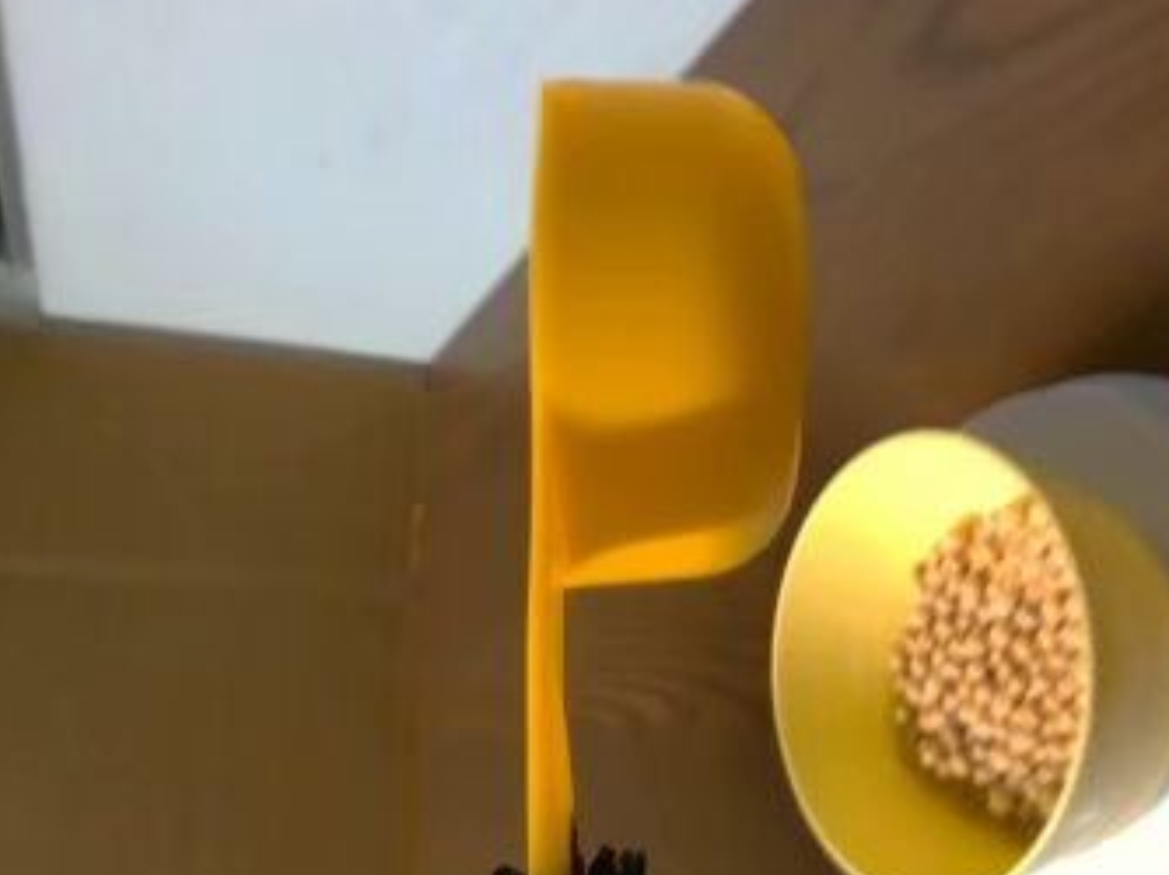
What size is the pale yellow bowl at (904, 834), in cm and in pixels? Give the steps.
Real span ≈ 11.5 cm
Opposite edges: (861, 452), (1069, 856)
Span in the image = sqrt((1069 - 861)^2 + (856 - 452)^2) = 454 px
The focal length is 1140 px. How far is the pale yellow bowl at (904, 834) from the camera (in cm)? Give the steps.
Distance = focal length * real span / span in the image = 1140 * 11.5 / 454 = 28.9 cm
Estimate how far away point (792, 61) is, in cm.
51.6
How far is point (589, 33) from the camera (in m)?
0.591
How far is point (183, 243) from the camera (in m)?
0.850
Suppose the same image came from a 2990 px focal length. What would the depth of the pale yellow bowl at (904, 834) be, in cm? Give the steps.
Distance = focal length * real span / span in the image = 2990 * 11.5 / 454 = 75.7 cm
